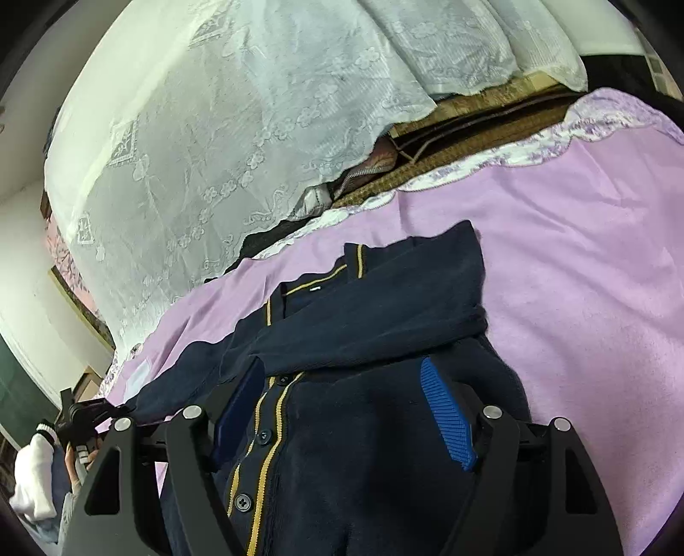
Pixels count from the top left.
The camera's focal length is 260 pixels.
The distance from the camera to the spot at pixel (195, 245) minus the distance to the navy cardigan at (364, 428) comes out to 531 mm.
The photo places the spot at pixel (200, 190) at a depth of 573 mm.
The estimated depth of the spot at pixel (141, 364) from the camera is 485 mm.
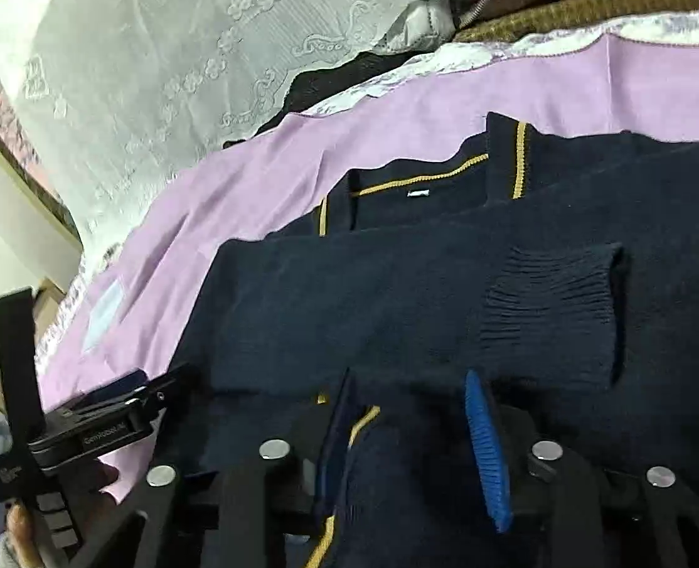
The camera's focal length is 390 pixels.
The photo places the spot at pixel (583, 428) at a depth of 96 mm.
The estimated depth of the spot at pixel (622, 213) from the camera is 128 mm.
